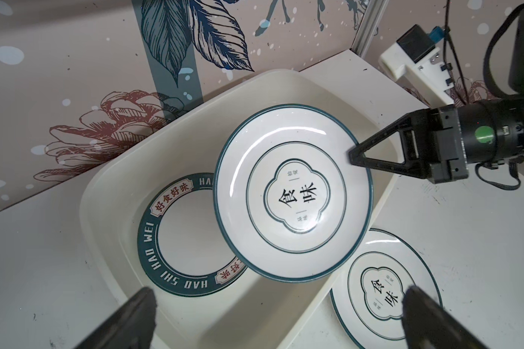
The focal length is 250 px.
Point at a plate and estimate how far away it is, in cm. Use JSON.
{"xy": [293, 196], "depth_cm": 28.6}
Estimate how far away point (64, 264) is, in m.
0.359
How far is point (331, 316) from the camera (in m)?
0.375
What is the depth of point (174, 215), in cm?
40.8
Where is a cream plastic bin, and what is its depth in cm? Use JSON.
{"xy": [223, 336], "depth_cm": 33.8}
